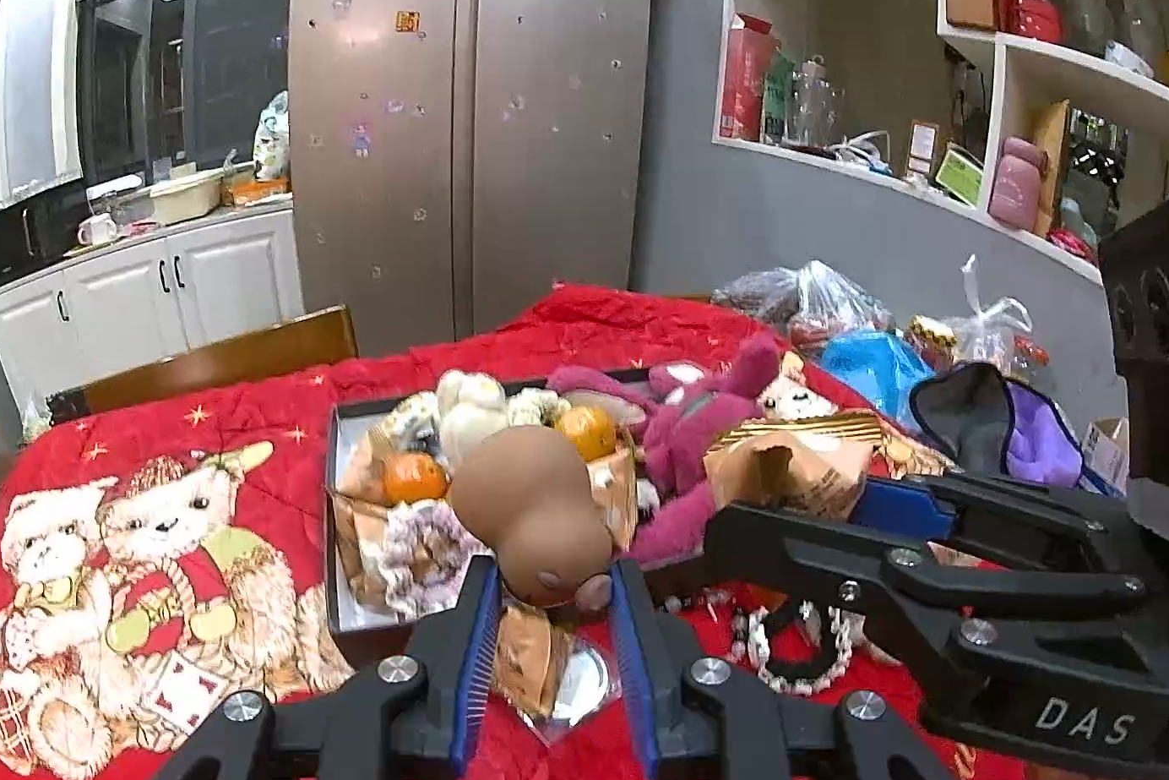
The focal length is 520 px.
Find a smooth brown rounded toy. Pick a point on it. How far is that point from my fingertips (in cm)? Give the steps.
Where the fingertips would meet: at (550, 566), depth ~ 13.1 cm
Smooth brown rounded toy: at (522, 488), depth ~ 11.7 cm
Ahead = object depth - fingertip depth = 11.7 - 13.1 = -1.4 cm
Right of the fingertips ~ -0.6 cm
Down from the fingertips ~ -2.2 cm
Total distance = sqrt(ahead**2 + right**2 + down**2) = sqrt((-1.4)**2 + (-0.6)**2 + (-2.2)**2) = 2.7 cm
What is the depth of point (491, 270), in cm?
130.6
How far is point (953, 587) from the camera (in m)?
0.069
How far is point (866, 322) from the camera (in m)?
0.595
